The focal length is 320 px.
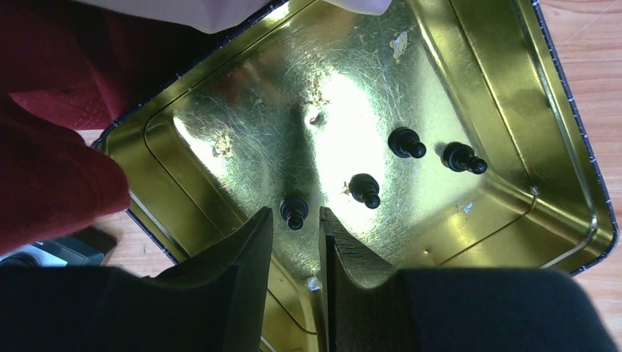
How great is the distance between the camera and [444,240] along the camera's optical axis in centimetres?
19.5

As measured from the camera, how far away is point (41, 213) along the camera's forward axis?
0.197 ft

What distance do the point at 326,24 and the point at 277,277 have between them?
5.76 inches

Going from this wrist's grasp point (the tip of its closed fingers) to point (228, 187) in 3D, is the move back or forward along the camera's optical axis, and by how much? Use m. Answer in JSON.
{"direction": "forward", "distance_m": 0.026}

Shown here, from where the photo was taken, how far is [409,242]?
0.19 m

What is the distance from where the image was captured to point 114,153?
0.422ft

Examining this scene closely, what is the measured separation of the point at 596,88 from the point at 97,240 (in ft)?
0.97

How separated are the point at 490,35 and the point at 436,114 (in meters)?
0.04

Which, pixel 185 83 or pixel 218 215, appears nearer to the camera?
pixel 185 83

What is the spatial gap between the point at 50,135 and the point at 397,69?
147mm

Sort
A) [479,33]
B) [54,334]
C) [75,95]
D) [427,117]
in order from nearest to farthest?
1. [54,334]
2. [75,95]
3. [479,33]
4. [427,117]

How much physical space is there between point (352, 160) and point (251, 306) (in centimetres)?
10.4

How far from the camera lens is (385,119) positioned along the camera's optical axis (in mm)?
170

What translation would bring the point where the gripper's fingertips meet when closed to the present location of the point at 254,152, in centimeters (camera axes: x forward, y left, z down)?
(2.2, 2.3, -3.1)

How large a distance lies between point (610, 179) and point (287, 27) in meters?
0.22

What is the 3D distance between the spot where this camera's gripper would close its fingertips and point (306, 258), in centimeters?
5.5

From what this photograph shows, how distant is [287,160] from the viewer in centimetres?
17.3

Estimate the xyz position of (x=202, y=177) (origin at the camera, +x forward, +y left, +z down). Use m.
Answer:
(0.173, 0.058, 0.002)

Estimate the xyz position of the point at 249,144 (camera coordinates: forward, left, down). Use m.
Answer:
(0.169, 0.031, -0.016)

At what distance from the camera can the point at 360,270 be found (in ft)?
0.25

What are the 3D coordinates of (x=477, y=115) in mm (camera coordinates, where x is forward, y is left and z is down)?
(173, -93, -32)

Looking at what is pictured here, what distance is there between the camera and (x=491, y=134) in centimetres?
17.6

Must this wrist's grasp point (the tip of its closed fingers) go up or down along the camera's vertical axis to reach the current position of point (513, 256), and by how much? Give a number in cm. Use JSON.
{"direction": "down", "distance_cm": 2.6}

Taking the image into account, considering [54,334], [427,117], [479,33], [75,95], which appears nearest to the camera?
[54,334]

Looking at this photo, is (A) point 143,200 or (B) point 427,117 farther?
(B) point 427,117

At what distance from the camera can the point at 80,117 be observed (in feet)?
0.44
